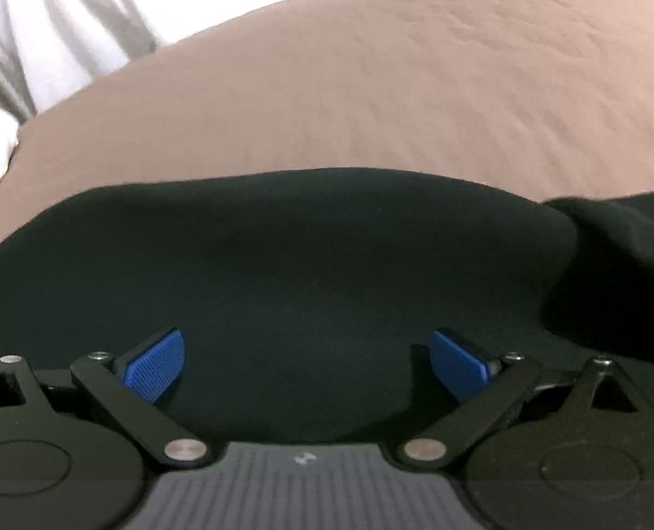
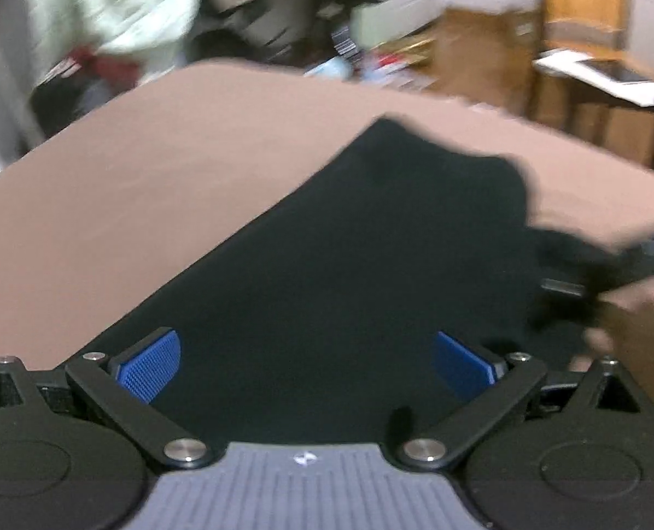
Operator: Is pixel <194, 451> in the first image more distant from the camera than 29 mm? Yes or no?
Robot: Yes
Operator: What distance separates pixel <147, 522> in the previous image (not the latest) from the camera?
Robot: 47 mm
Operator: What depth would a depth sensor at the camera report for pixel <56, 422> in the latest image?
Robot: 61 mm
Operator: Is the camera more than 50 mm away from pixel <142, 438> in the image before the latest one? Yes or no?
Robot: Yes
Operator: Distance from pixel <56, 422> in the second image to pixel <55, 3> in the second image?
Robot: 1163 mm
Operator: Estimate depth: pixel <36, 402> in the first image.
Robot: 69 mm
